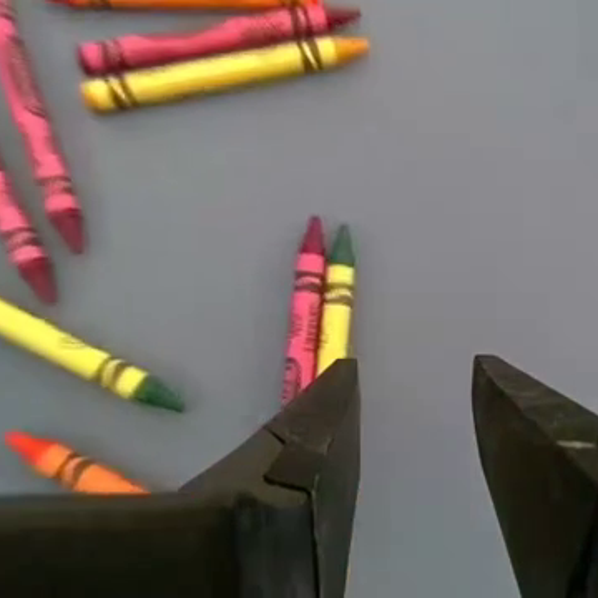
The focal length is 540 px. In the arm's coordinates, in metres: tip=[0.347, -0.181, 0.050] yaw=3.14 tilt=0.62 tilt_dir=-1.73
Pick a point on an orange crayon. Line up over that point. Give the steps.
Orange crayon: pixel (88, 479)
Spot straight below the gripper: (377, 405)
Offset right in the picture ≈ -0.078 m
Offset up in the picture ≈ -0.021 m
Picture right, in the arm's axes = (cos(yaw), sin(yaw)) = (cos(3.14), sin(3.14)) = (-1.000, 0.002)
Picture up, in the arm's axes = (-sin(yaw), cos(yaw)) = (-0.002, -1.000)
Move = offset right × picture right + offset up × picture up = -0.078 × (-1.000, 0.002) + (-0.021) × (-0.002, -1.000) = (0.078, 0.021) m
Target = tip + move = (0.347, -0.181) + (0.078, 0.021) = (0.425, -0.160) m
Length of the move = √(0.078² + 0.021²) = 0.081 m
Lined up already (within 0.02 m)? 0.081 ≥ 0.02, so no
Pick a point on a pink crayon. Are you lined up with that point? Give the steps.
Pink crayon: pixel (248, 32)
Spot straight below the gripper: (377, 405)
Offset right in the picture ≈ -0.043 m
Offset up in the picture ≈ 0.116 m
Picture right, in the arm's axes = (cos(yaw), sin(yaw)) = (cos(3.14), sin(3.14)) = (-1.000, 0.002)
Picture up, in the arm's axes = (-sin(yaw), cos(yaw)) = (-0.002, -1.000)
Move = offset right × picture right + offset up × picture up = -0.043 × (-1.000, 0.002) + 0.116 × (-0.002, -1.000) = (0.043, -0.116) m
Target = tip + move = (0.347, -0.181) + (0.043, -0.116) = (0.390, -0.297) m
Length of the move = √(0.043² + (-0.116)²) = 0.124 m
Lined up (within 0.02 m)? 0.124 ≥ 0.02, so no
